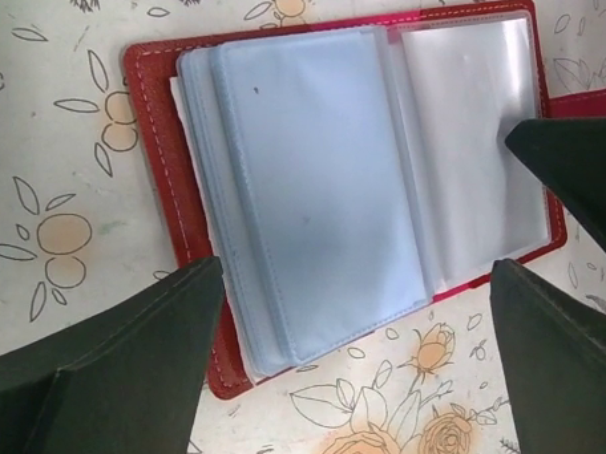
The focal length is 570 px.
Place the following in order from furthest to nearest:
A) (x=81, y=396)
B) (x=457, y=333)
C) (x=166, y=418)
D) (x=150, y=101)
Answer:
(x=457, y=333) → (x=150, y=101) → (x=166, y=418) → (x=81, y=396)

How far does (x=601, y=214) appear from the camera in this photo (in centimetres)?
18.8

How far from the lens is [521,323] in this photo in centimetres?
11.9

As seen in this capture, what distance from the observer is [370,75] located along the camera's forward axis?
17.8 cm

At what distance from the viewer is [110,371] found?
0.090 metres

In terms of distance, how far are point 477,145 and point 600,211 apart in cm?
4.9

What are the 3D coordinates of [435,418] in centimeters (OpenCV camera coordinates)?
(5.1, 7.3, 21.7)

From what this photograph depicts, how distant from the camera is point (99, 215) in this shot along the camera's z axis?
0.159 meters

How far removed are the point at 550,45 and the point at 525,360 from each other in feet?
0.539

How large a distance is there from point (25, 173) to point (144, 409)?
3.08 inches

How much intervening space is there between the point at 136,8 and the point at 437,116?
0.329 feet

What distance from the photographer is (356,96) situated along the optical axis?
17.5 centimetres

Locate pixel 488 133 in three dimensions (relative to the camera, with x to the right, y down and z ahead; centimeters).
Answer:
(6.9, -3.5, 20.6)

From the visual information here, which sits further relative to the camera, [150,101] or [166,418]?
[150,101]

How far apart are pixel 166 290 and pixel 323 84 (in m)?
0.081

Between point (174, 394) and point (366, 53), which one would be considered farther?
point (366, 53)

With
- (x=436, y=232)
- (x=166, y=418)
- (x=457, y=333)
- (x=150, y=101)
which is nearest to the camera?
(x=166, y=418)

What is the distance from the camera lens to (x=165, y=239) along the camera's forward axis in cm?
16.7

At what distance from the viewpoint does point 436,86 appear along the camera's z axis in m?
0.191

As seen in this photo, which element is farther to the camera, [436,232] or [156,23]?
[436,232]

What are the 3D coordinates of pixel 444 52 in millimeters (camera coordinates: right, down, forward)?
(49, -61, 191)

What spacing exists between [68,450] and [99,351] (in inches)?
0.62

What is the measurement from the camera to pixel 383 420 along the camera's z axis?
0.676 ft
